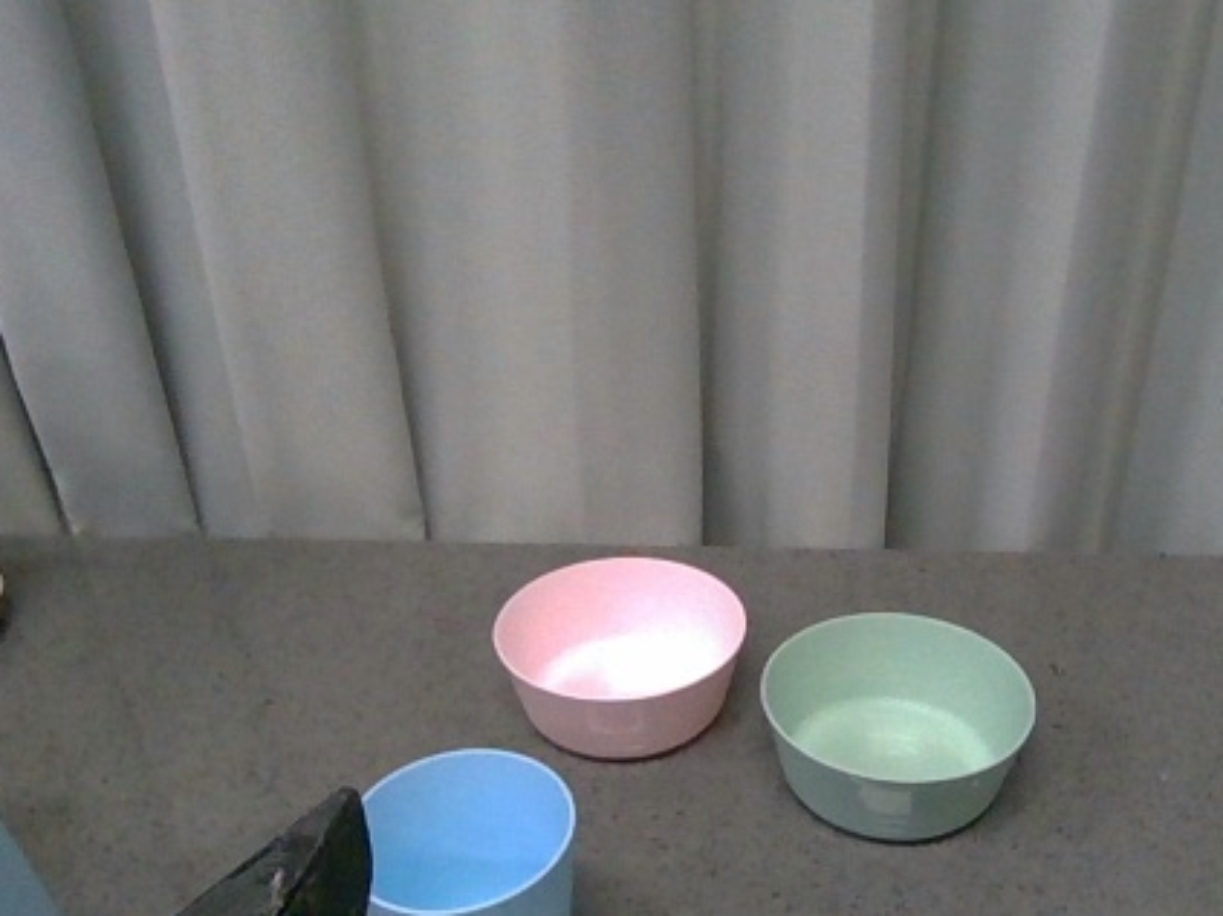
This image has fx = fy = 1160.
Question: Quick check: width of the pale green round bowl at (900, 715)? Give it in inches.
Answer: roughly 4.5 in

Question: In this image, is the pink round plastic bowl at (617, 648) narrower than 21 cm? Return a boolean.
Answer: true

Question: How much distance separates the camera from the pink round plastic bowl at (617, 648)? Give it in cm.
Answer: roughly 60.2 cm

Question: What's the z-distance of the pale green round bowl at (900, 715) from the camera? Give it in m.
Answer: roughly 0.554 m

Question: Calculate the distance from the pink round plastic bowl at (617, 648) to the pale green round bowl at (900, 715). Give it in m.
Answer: roughly 0.151 m

